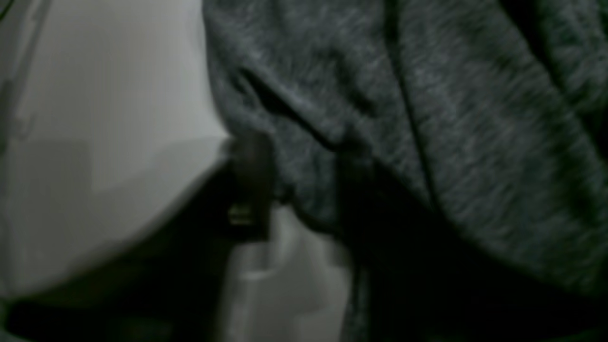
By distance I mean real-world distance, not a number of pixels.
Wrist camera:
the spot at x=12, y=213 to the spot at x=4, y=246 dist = 1.4 cm
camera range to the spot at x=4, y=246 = 11.1 cm
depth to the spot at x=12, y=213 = 11.5 cm
